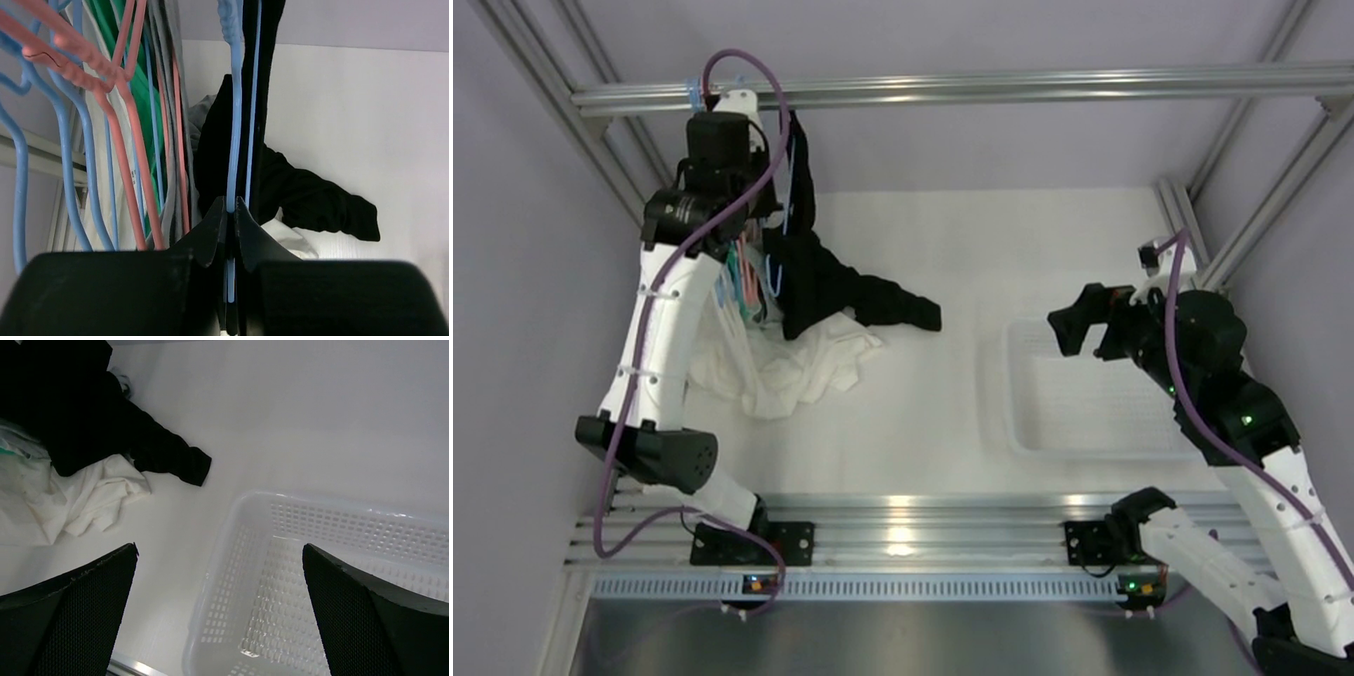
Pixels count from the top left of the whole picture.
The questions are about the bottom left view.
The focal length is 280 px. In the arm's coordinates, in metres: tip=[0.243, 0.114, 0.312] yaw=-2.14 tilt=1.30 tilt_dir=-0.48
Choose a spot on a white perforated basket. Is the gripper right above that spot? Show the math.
White perforated basket: pixel (231, 550)
Where the gripper would land: (275, 600)
Error right in the picture ≈ -0.047 m
Error up in the picture ≈ 0.058 m
Picture right, in the arm's axes = (cos(yaw), sin(yaw)) = (cos(-2.14), sin(-2.14)) = (-0.539, -0.842)
Picture up, in the arm's axes = (-sin(yaw), cos(yaw)) = (0.842, -0.539)
Move = error right × picture right + error up × picture up = -0.047 × (-0.539, -0.842) + 0.058 × (0.842, -0.539) = (0.074, 0.008) m
New position = tip + move = (0.243, 0.114) + (0.074, 0.008) = (0.317, 0.122) m
Length of the move = √(0.074² + 0.008²) = 0.074 m
Lined up (within 0.02 m)? 0.074 ≥ 0.02, so no
